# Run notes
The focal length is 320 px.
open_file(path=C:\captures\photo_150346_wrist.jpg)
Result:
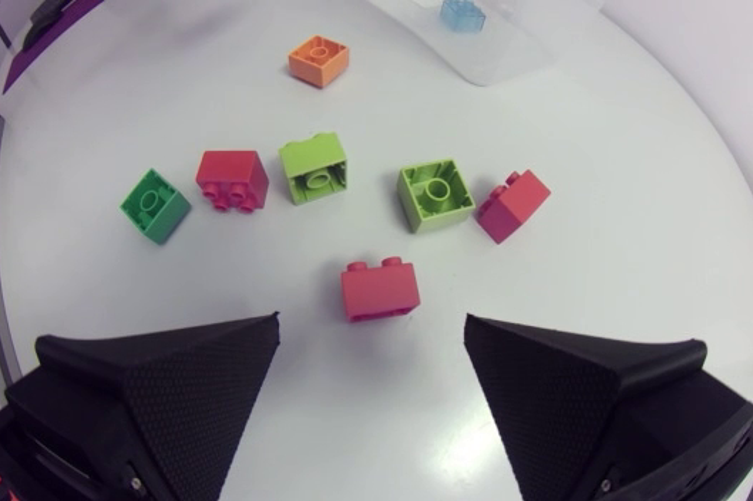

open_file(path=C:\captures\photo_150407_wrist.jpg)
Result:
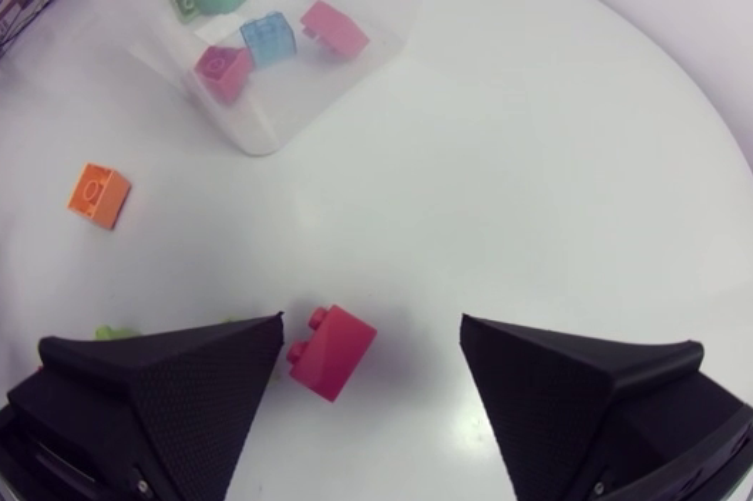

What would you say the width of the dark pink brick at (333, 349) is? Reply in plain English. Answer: 19 mm or so.
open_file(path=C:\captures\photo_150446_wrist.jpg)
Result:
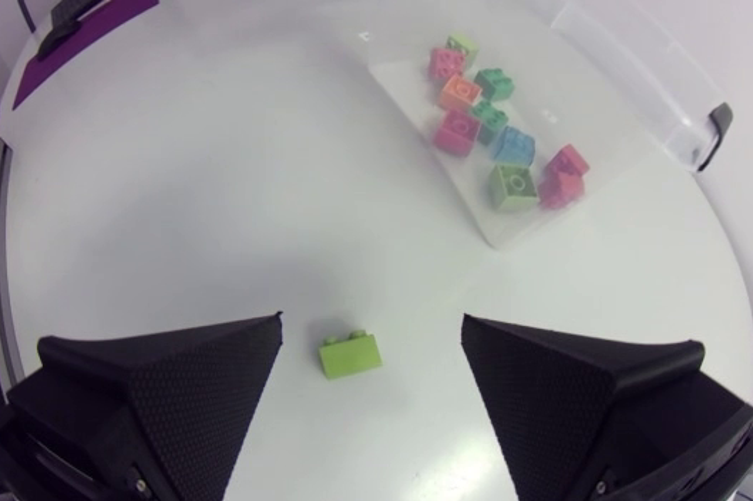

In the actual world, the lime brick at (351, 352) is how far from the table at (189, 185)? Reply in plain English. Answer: It comes to 183 mm.
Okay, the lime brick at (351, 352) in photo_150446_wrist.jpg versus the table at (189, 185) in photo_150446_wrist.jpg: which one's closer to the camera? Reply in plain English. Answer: Going with the lime brick.
